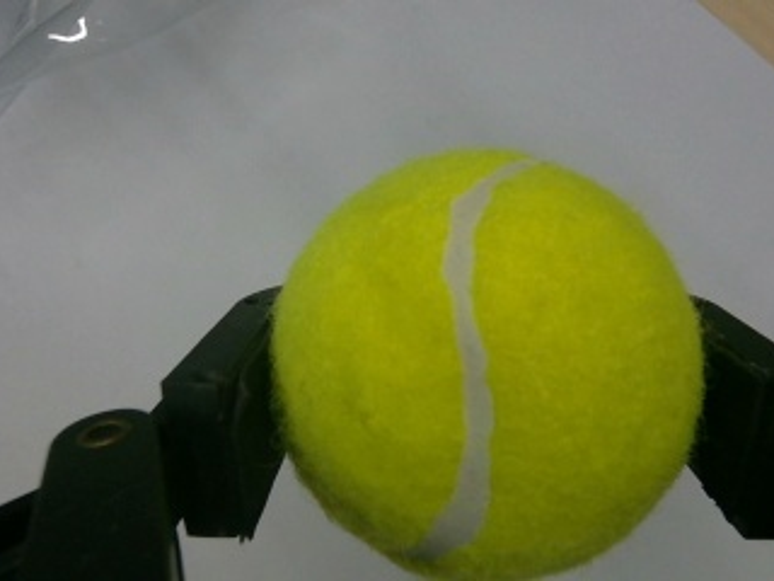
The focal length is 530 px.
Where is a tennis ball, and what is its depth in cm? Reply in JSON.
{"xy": [487, 352], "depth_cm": 6.1}
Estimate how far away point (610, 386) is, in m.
0.062
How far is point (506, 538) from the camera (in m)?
0.063
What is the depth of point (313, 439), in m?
0.068
